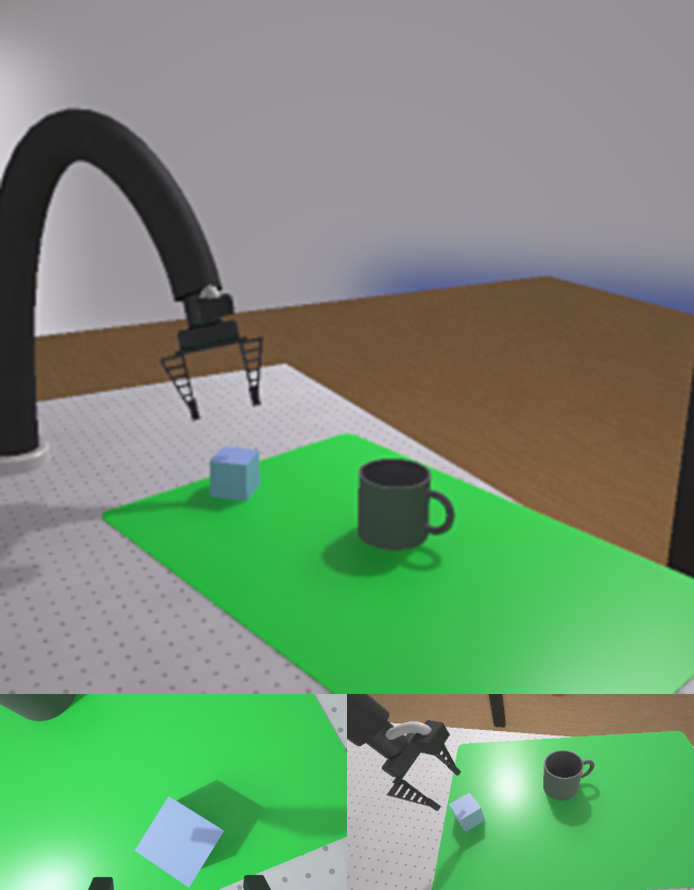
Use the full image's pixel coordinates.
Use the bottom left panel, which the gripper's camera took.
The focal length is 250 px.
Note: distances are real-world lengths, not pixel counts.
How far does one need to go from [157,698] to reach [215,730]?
0.070 m

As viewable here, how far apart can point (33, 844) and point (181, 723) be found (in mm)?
198

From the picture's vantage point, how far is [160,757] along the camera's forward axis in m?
0.248

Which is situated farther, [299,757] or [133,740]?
[133,740]

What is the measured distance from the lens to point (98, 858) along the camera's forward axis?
24.6 cm

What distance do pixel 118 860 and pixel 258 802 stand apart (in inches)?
5.77

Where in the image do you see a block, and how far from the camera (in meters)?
(179,841), 0.188 meters

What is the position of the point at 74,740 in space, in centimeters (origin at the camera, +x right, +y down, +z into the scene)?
(-10.6, -5.5, 26.2)

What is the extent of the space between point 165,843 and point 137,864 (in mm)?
67

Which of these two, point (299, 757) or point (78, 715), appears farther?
point (78, 715)

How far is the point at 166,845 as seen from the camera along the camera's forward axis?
18.9 centimetres

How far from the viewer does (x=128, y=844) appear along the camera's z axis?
24.4 centimetres

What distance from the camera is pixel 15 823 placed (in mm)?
262

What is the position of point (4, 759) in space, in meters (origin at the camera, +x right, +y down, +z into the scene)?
(-0.186, -0.036, 0.271)

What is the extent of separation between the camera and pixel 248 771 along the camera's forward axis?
0.772 ft

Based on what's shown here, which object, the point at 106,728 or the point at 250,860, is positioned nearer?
the point at 250,860

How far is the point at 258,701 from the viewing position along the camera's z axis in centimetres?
24.1

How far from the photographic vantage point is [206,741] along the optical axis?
244mm
